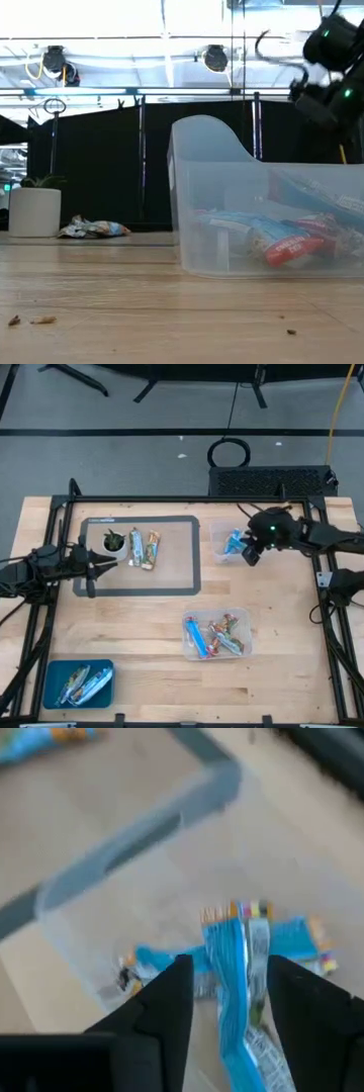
Please estimate how far the blue bar at (231, 980) lies ahead of the gripper tips along its pointing axis.
(a) 107 mm
(b) 20 mm
(c) 35 mm
(d) 61 mm
d
In the eye-in-hand camera, how far vertically is the blue bar at (231, 980) from the gripper's approach line?
(a) 43 mm up
(b) 43 mm down
b
